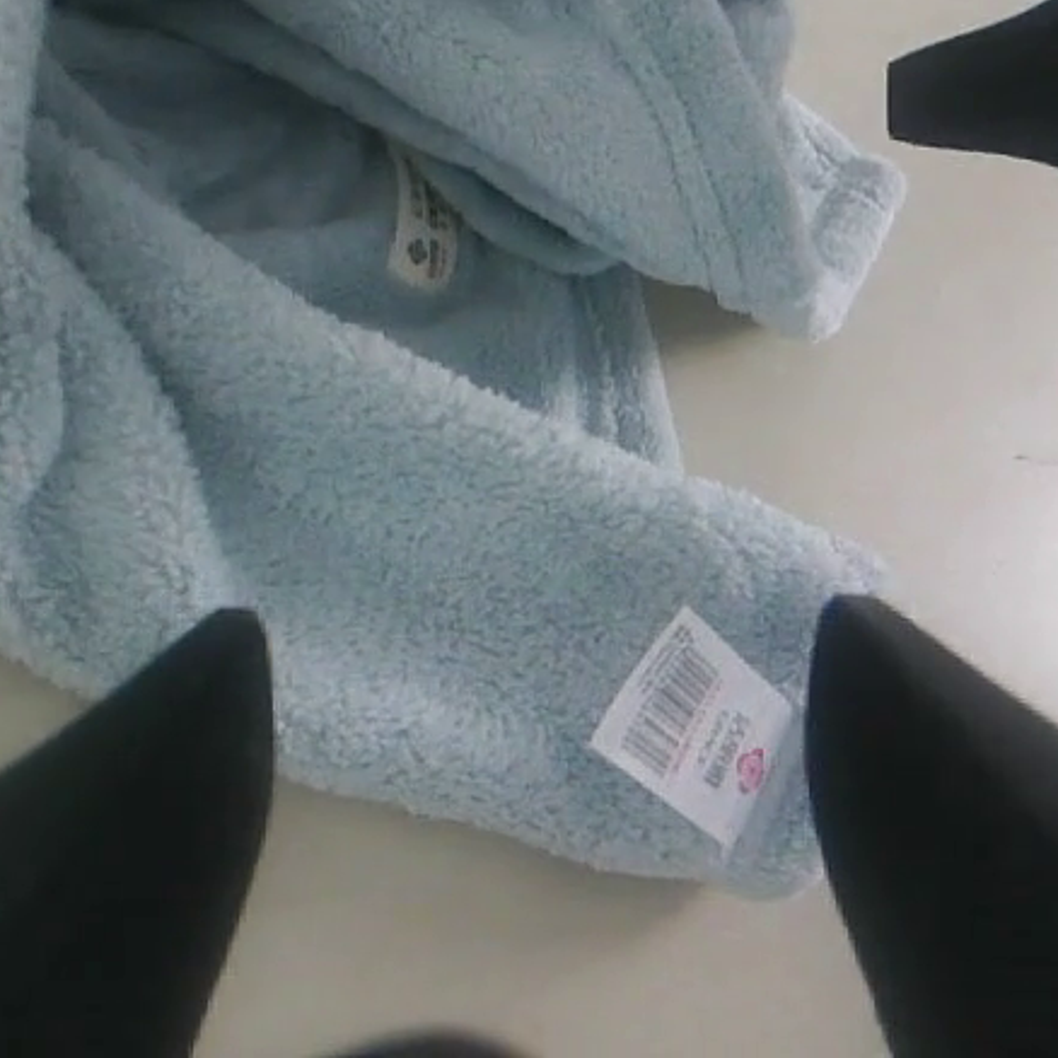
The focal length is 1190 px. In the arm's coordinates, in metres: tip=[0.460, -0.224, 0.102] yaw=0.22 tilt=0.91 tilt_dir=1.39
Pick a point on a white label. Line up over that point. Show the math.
White label: at (696, 725)
Where the gripper would land: (264, 859)
Gap right in the image ≈ 0.069 m
Gap up in the image ≈ 0.023 m
Image right, in the arm's axes = (cos(yaw), sin(yaw)) = (cos(0.22), sin(0.22)) = (0.976, 0.218)
Image up, in the arm's axes = (-sin(yaw), cos(yaw)) = (-0.218, 0.976)
Move = gap right * image right + gap up * image up = 0.069 * (0.976, 0.218) + 0.023 * (-0.218, 0.976) = (0.062, 0.037) m
New position = tip + move = (0.460, -0.224) + (0.062, 0.037) = (0.522, -0.187) m
Length of the move = sqrt(0.062^2 + 0.037^2) = 0.072 m
Lined up already (within 0.02 m)? 0.072 >= 0.02, so no
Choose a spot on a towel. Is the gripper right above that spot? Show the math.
Towel: at (254, 363)
Where the gripper would land: (264, 859)
Gap right in the image ≈ -0.019 m
Gap up in the image ≈ 0.080 m
Image right, in the arm's axes = (cos(yaw), sin(yaw)) = (cos(0.22), sin(0.22)) = (0.976, 0.218)
Image up, in the arm's axes = (-sin(yaw), cos(yaw)) = (-0.218, 0.976)
Move = gap right * image right + gap up * image up = -0.019 * (0.976, 0.218) + 0.080 * (-0.218, 0.976) = (-0.036, 0.074) m
New position = tip + move = (0.460, -0.224) + (-0.036, 0.074) = (0.424, -0.150) m
Length of the move = sqrt((-0.036)^2 + 0.074^2) = 0.082 m
Lined up (within 0.02 m)? 0.082 >= 0.02, so no
